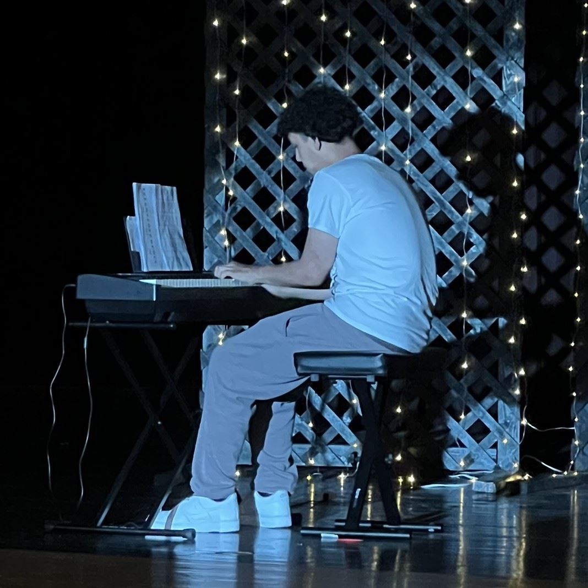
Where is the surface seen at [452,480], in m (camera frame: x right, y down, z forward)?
(0.50, 0.59, 7.54)

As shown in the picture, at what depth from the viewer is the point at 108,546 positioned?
5480mm

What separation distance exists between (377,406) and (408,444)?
1.84 meters

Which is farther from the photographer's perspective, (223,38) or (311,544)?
(223,38)

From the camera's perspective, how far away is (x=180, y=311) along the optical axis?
5.74 metres

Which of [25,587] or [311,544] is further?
[311,544]

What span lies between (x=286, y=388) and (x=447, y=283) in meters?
2.08

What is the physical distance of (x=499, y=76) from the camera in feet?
28.1

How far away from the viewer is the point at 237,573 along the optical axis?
4.79m

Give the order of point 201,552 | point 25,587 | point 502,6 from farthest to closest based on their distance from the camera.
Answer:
point 502,6
point 201,552
point 25,587

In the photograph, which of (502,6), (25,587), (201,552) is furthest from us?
(502,6)

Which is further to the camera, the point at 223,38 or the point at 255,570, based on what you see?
the point at 223,38

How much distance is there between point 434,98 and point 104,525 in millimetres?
3427

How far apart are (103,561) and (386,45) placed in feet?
10.5

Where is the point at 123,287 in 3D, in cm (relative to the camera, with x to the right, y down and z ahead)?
(-41, -2, 569)

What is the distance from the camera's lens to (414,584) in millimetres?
4605

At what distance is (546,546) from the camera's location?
5.48 meters

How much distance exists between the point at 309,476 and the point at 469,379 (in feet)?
2.01

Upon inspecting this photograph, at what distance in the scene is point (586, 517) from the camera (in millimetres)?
6375

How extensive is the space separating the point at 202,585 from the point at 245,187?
4.44 meters

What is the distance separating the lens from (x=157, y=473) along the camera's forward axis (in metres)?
7.84

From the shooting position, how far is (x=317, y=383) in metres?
8.09

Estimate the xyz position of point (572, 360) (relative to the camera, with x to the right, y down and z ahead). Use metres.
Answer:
(0.93, 0.22, 7.92)
